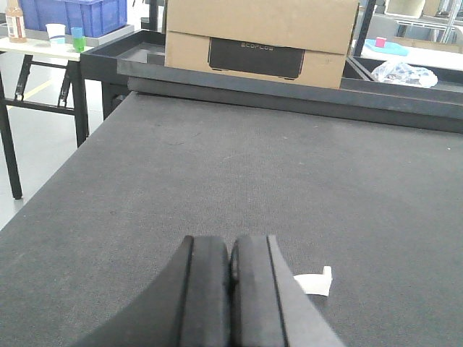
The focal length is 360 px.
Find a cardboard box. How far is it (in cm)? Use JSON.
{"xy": [290, 41], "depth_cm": 90.5}
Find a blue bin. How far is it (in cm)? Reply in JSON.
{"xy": [100, 17], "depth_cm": 153.4}
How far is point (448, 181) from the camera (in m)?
0.72
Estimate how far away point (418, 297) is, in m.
0.44
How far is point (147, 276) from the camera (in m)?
0.42
